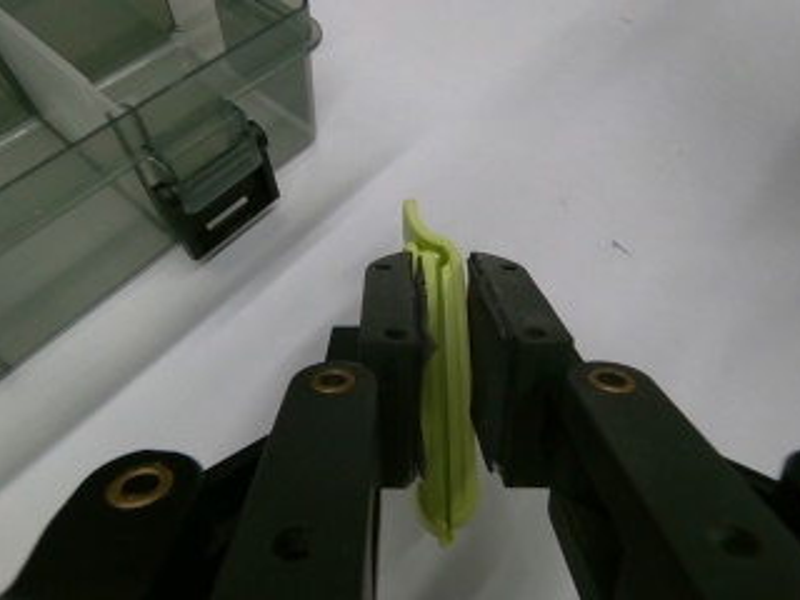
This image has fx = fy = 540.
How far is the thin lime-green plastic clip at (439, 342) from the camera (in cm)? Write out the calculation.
True size ≈ 5.4 cm
Opposite edges: (434, 234), (451, 541)
Size in the image = √((451 − 434)² + (541 − 234)²) = 307 px
Distance from the camera = focal length × true size / size in the image = 540 × 5.4 / 307 = 9.5 cm
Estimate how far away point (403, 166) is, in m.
0.152
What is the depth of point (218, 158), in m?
0.113
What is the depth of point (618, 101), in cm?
17.0
